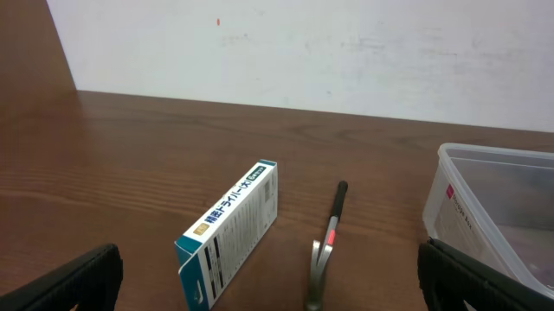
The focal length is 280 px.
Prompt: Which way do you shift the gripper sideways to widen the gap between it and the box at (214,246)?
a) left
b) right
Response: b

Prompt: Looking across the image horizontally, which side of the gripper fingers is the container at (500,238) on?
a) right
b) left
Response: a

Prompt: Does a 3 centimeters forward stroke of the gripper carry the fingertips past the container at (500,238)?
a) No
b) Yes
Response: a

